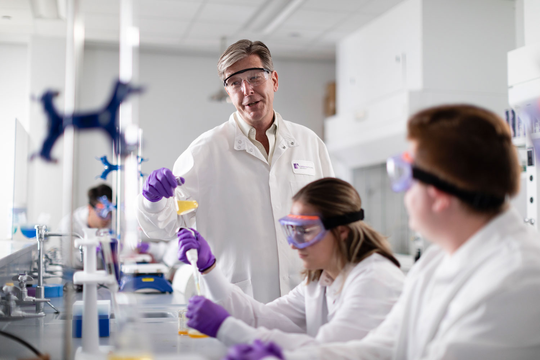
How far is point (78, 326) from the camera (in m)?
1.610
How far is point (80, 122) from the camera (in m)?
1.340
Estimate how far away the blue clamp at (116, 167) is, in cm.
143.2
